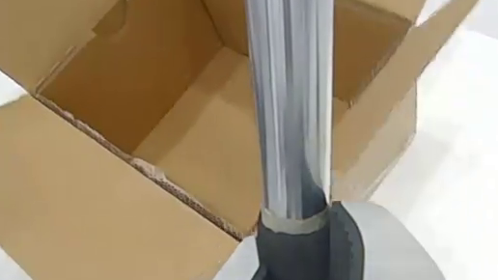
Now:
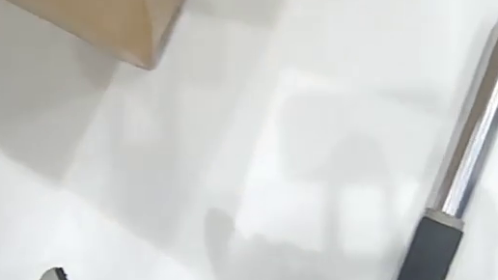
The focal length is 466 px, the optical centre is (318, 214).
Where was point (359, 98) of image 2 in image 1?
out of view
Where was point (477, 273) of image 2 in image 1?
out of view
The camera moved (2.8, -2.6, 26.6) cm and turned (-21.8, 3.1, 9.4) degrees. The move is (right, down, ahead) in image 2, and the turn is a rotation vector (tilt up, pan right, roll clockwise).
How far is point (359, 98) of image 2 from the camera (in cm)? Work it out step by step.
Same point in image 1: out of view, so can't triangulate
Depth ≈ 21.2 cm
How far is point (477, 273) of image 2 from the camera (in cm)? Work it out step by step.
Same point in image 1: out of view, so can't triangulate
Depth ≈ 20.4 cm
